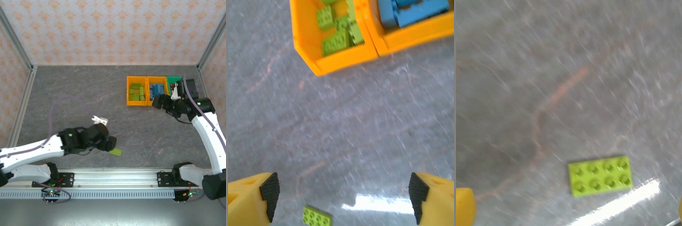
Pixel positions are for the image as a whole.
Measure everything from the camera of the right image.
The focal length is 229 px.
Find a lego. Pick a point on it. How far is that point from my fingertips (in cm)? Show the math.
Where the fingertips would meet: pixel (576, 199), depth ≈ 9.4 cm
Lego: pixel (601, 175), depth ≈ 22.9 cm
Forward = object depth − fingertip depth = 22.9 − 9.4 = 13.5 cm
Right of the fingertips ≈ 2.6 cm
Down from the fingertips ≈ 2.6 cm
Total distance = √(forward² + right² + down²) = √(13.5² + 2.6² + 2.6²) = 14.0 cm
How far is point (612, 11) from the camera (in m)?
0.274
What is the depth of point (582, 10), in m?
0.267
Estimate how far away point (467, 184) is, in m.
0.213
